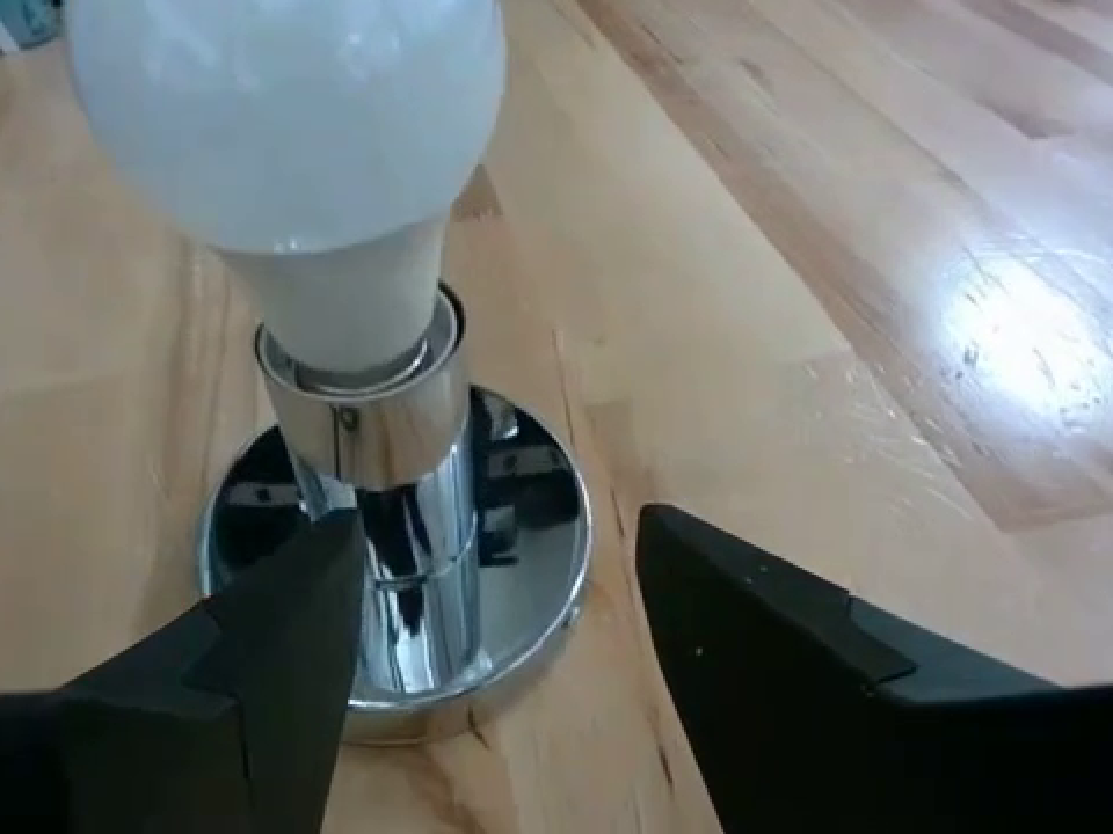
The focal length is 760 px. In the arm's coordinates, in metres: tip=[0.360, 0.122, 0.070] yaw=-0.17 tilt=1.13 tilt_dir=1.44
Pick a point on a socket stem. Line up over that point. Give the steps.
Socket stem: at (390, 501)
Going straight down, the gripper lands at: (533, 739)
Gap right in the image ≈ -0.025 m
Gap up in the image ≈ 0.027 m
Image right, in the arm's axes = (cos(yaw), sin(yaw)) = (cos(-0.17), sin(-0.17)) = (0.986, -0.169)
Image up, in the arm's axes = (-sin(yaw), cos(yaw)) = (0.169, 0.986)
Move = gap right × image right + gap up × image up = -0.025 × (0.986, -0.169) + 0.027 × (0.169, 0.986) = (-0.020, 0.031) m
Target = tip + move = (0.360, 0.122) + (-0.020, 0.031) = (0.340, 0.153) m
Distance to move = √((-0.020)² + 0.031²) = 0.037 m
Lined up before moving (within 0.02 m)? 0.037 ≥ 0.02, so no
